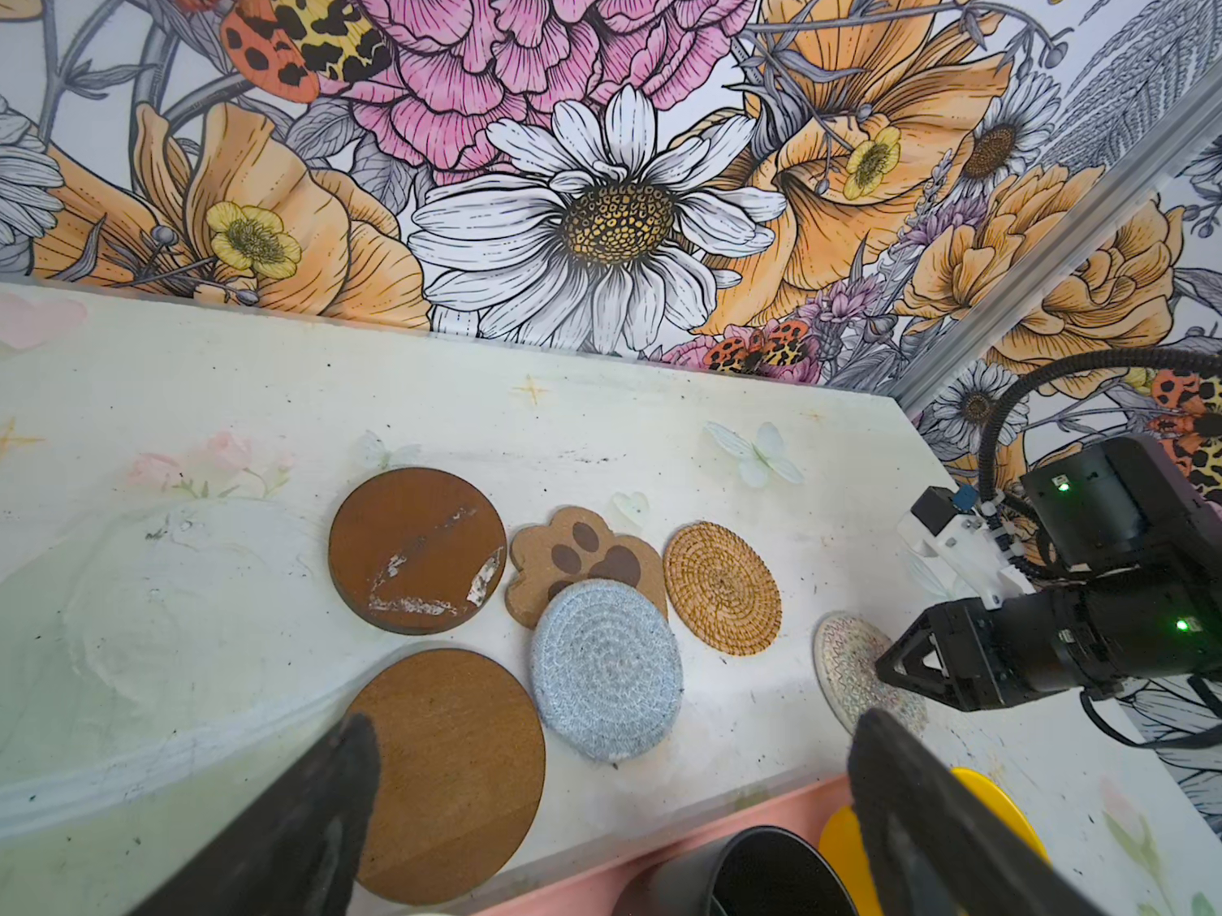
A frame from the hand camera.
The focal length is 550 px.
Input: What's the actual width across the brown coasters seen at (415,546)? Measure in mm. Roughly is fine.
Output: 107 mm
